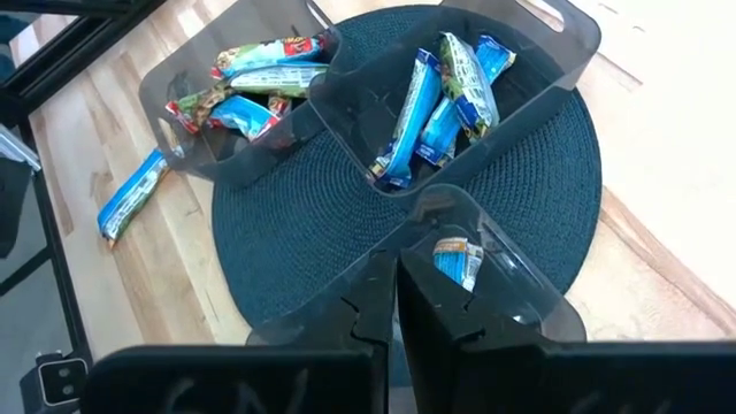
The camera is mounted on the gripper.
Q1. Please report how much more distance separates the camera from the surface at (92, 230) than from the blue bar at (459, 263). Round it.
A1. 16 centimetres.

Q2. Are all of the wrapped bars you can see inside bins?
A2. No, one wrapped bar is lying on the wooden surface.

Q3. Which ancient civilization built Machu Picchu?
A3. The Inca

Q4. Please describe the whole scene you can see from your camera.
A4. I see several translucent dark bins on and around a round woven mat, with wrapped snack bars in colourful packaging inside them. One more wrapped bar lies outside the bins on a light wood surface. My black gripper is at the bottom edge of the view.

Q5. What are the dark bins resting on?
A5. They are resting on a round, dark blue-green woven mat.

